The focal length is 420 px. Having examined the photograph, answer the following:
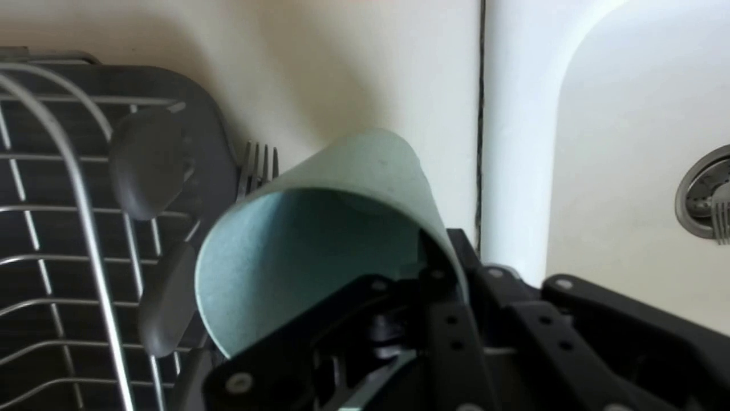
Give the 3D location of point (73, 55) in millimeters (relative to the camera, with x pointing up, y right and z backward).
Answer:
(85, -164, -234)

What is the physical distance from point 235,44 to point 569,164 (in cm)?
35.4

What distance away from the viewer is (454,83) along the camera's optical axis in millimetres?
248

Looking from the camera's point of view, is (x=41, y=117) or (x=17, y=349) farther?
(x=17, y=349)

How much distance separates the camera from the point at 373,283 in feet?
0.391

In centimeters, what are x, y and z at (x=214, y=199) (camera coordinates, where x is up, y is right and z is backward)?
(0.5, -9.4, -25.6)

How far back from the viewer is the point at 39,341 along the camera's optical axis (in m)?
0.263

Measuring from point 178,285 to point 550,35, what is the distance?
8.83 inches

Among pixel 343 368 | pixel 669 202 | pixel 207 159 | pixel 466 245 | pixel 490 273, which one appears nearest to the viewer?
pixel 343 368

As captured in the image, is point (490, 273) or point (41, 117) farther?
point (41, 117)

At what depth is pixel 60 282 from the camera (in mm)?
248

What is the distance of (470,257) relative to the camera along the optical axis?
0.467 feet

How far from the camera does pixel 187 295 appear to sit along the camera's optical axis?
19.1 cm

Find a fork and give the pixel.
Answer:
(254, 179)

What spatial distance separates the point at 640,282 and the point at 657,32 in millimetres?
279

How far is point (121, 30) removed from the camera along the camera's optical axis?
0.798 ft

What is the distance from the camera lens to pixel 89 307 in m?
0.254

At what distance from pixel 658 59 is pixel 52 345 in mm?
542

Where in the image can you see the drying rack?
[202, 113]
